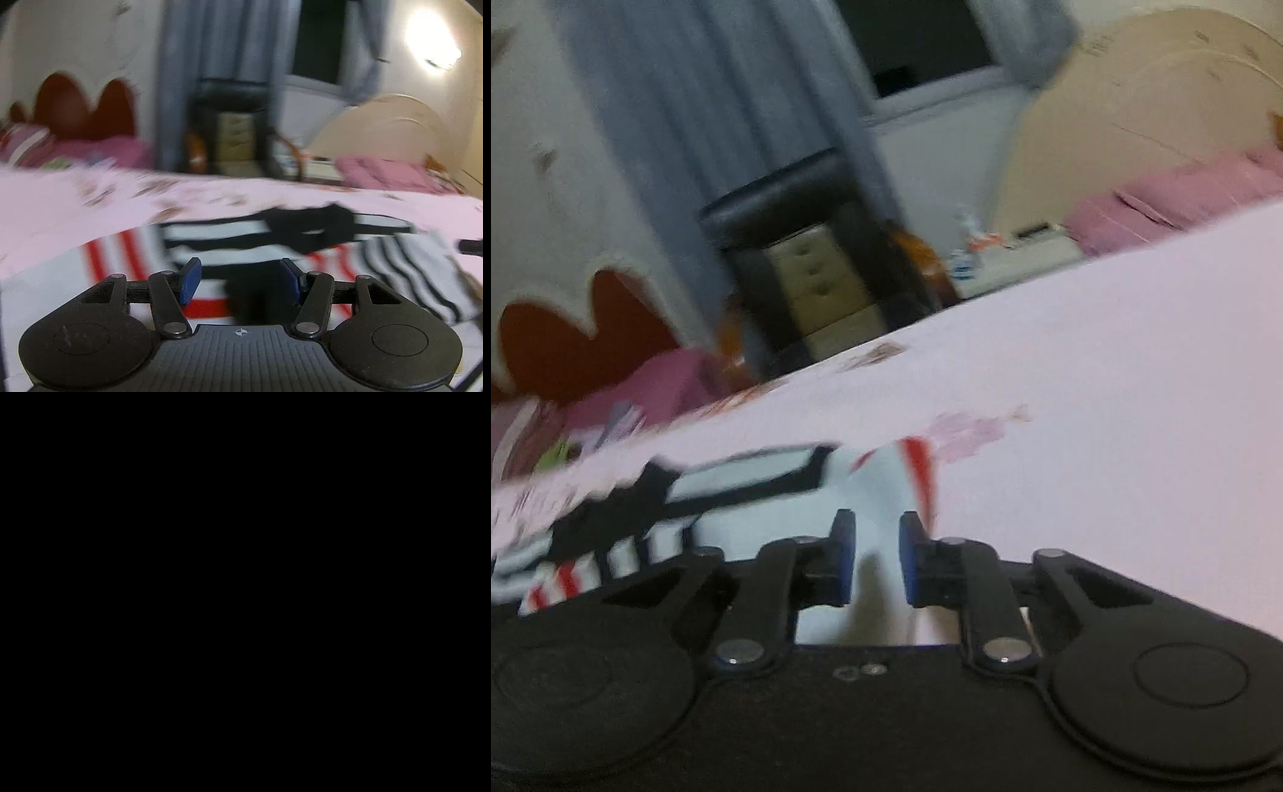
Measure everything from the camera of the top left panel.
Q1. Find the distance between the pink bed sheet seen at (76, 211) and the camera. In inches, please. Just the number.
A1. 9.4

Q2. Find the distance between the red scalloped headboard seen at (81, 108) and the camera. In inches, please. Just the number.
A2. 45.3

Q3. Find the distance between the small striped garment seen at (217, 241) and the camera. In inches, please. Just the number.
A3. 9.2

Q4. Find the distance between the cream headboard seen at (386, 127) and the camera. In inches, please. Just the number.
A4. 57.0

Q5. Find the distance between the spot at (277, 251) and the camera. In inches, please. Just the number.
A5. 9.1

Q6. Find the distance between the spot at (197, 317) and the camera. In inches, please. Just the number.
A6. 6.2

